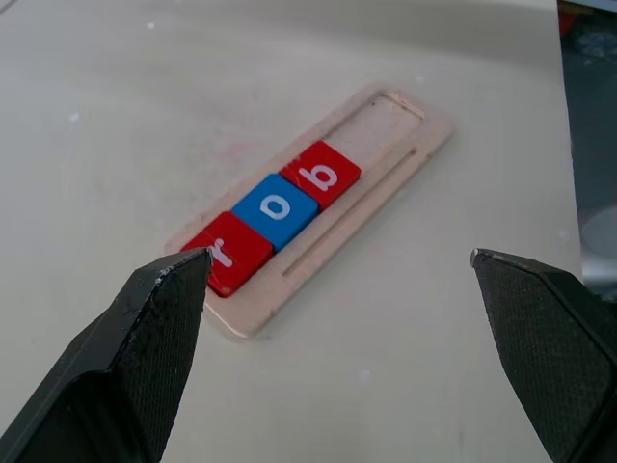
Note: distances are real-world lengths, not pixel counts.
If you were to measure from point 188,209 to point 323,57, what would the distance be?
0.138 m

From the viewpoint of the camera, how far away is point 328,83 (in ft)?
0.772

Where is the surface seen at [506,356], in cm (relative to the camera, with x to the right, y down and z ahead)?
(4.6, 2.9, 8.7)

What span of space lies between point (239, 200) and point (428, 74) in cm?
15.4

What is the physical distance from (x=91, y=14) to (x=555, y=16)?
0.340 meters

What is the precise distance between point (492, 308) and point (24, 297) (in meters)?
0.176

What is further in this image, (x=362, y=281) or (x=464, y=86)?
(x=464, y=86)

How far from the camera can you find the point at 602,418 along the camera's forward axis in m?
0.061

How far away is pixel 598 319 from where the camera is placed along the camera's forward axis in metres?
0.064

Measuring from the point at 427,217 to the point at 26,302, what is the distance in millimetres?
185

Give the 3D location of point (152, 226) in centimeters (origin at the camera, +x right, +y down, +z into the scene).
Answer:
(-7.3, -0.3, 17.9)

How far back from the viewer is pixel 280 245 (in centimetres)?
17.2

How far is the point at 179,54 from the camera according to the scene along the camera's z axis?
0.239 metres

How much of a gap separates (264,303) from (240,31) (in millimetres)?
190

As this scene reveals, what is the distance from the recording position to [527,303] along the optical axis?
0.077m

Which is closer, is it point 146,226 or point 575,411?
point 575,411

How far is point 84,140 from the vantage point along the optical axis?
0.660 feet

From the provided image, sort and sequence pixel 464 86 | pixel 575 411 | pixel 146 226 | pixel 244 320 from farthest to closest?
pixel 464 86 → pixel 146 226 → pixel 244 320 → pixel 575 411

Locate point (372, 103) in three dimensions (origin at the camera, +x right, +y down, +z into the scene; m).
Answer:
(0.039, -0.076, 0.227)

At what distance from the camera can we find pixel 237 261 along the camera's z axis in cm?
16.5

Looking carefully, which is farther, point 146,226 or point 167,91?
point 167,91

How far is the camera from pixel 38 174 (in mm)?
189

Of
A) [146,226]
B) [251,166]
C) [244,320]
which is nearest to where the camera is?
[244,320]
